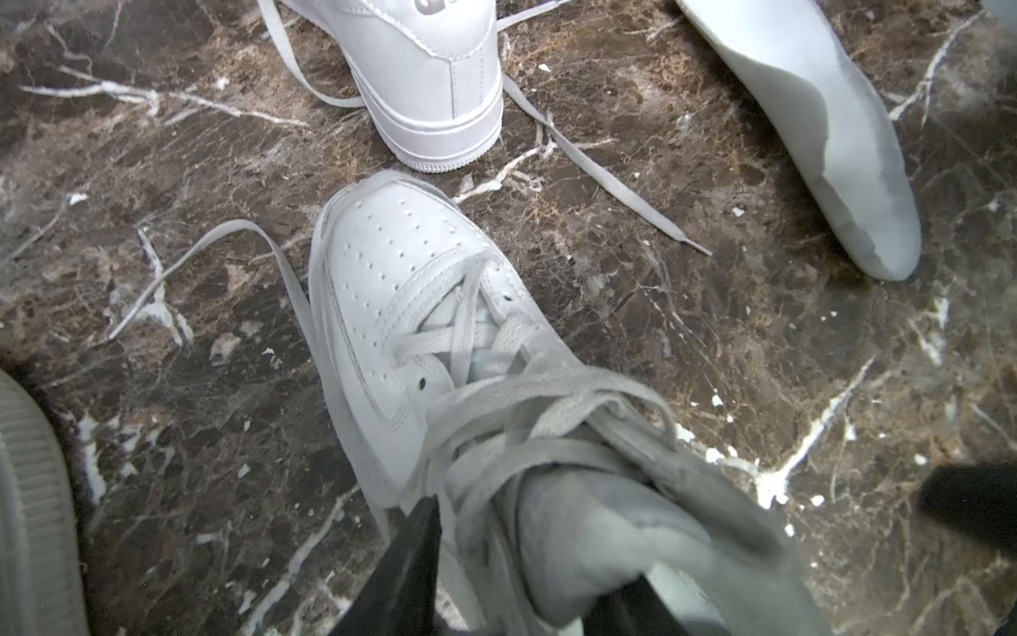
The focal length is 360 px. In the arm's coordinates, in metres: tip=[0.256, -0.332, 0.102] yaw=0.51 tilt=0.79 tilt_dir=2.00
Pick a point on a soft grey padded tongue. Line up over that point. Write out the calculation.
Soft grey padded tongue: pixel (595, 529)
Spot straight below the gripper: (484, 475)
Offset right in the image ≈ 0.013 m
Offset up in the image ≈ 0.003 m
Image right, in the arm's axes = (cos(yaw), sin(yaw)) = (cos(0.51), sin(0.51)) = (0.873, 0.488)
Image up, in the arm's axes = (-sin(yaw), cos(yaw)) = (-0.488, 0.873)
Move = offset right × image right + offset up × image up = 0.013 × (0.873, 0.488) + 0.003 × (-0.488, 0.873) = (0.010, 0.009) m
Target = tip + move = (0.256, -0.332) + (0.010, 0.009) = (0.266, -0.323) m
Distance to move = √(0.010² + 0.009²) = 0.013 m
Lined up before moving (within 0.02 m)? 0.013 < 0.02, so yes
